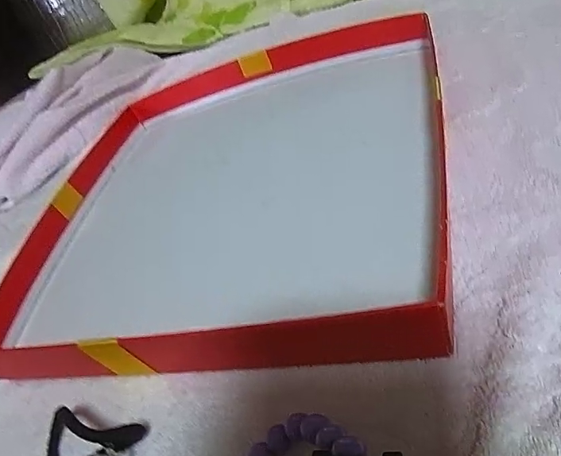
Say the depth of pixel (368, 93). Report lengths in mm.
About 306mm.
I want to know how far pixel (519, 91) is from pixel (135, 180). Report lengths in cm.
About 26.7cm apart.
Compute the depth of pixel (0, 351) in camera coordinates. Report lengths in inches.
Pixel (0, 351) sits about 8.9in away.
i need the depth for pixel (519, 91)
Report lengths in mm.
Depth: 261mm.
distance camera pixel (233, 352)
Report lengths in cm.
About 17.5cm from the camera.
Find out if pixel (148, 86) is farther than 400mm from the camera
yes
